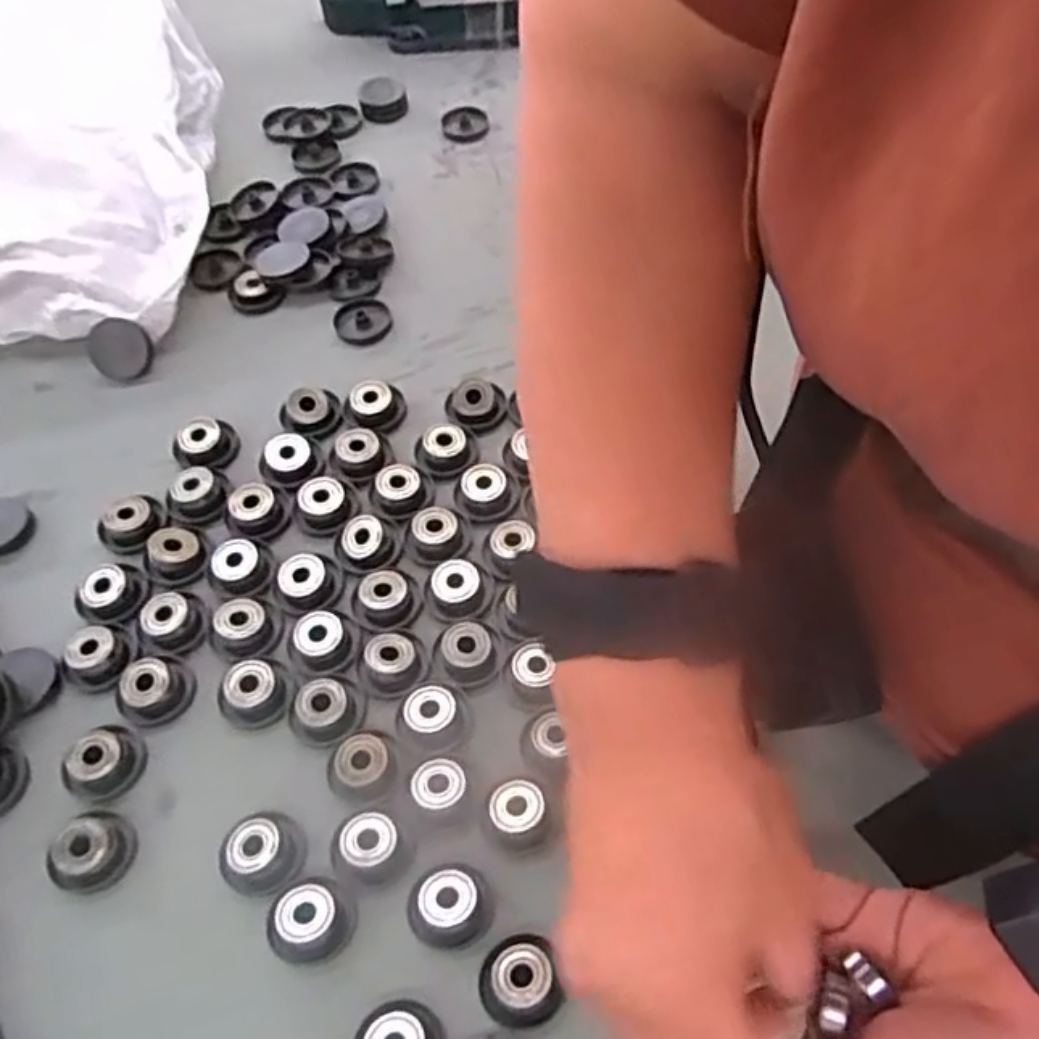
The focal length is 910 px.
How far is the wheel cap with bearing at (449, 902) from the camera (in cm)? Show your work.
Opposite edges: (407, 907), (490, 907)
Actual size ≈ 3.2 cm
Size in pixels = 490 − 407 = 83 px
Distance from the camera = focal length × actual size / size in pixels = 910 × 3.2 / 83 = 35.1 cm
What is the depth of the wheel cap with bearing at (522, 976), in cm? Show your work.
Opposite edges: (521, 934), (521, 1030)
Actual size ≈ 3.5 cm
Size in pixels = 1030 − 934 = 96 px
Distance from the camera = focal length × actual size / size in pixels = 910 × 3.5 / 96 = 33.2 cm
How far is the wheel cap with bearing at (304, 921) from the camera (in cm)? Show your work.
Opposite edges: (309, 878), (309, 964)
Actual size ≈ 3.3 cm
Size in pixels = 964 − 878 = 86 px
Distance from the camera = focal length × actual size / size in pixels = 910 × 3.3 / 86 = 34.9 cm
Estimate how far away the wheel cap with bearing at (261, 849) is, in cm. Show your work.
Opposite edges: (218, 854), (305, 854)
Actual size ≈ 3.4 cm
Size in pixels = 305 − 218 = 87 px
Distance from the camera = focal length × actual size / size in pixels = 910 × 3.4 / 87 = 35.6 cm
